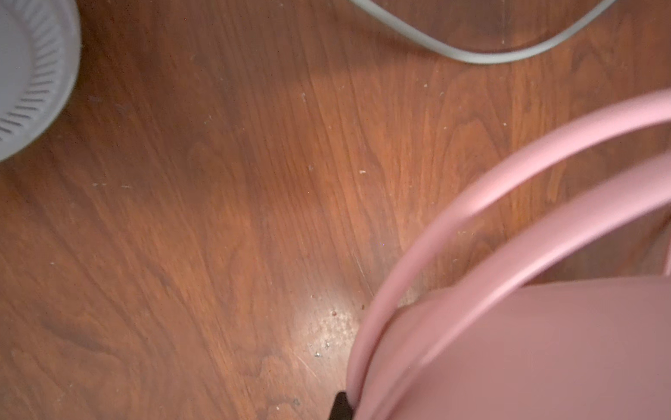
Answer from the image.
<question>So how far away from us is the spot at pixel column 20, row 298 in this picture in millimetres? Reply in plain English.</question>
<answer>The spot at pixel column 20, row 298 sits 154 millimeters from the camera.</answer>
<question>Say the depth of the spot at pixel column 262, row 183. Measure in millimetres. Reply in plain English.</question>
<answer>Along the camera's viewing axis, the spot at pixel column 262, row 183 is 149 millimeters out.</answer>
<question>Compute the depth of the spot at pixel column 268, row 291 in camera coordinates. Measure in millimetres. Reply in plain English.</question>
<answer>The spot at pixel column 268, row 291 has a depth from the camera of 160 millimeters.</answer>
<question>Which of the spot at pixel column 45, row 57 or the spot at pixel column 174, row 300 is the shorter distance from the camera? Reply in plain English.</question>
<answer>When the spot at pixel column 45, row 57 and the spot at pixel column 174, row 300 are compared by distance to the camera, the closer is the spot at pixel column 45, row 57.</answer>
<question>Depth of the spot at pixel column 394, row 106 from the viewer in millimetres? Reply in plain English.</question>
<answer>The distance from the camera to the spot at pixel column 394, row 106 is 145 millimeters.</answer>
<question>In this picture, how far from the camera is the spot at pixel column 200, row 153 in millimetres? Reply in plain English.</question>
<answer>The camera depth at the spot at pixel column 200, row 153 is 145 millimeters.</answer>
